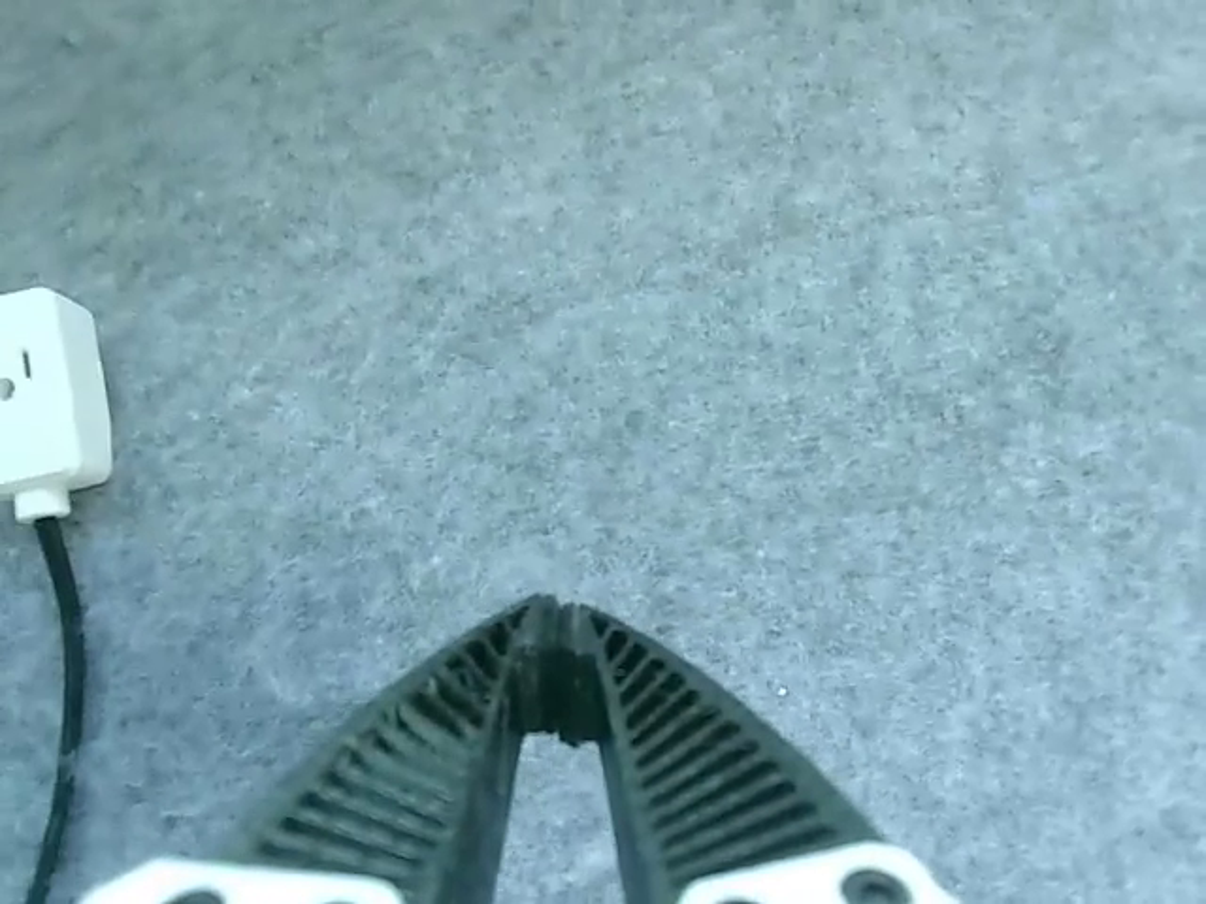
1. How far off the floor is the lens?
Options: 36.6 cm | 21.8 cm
21.8 cm
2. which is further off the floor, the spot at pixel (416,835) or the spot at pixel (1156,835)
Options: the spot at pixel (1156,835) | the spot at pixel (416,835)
the spot at pixel (416,835)
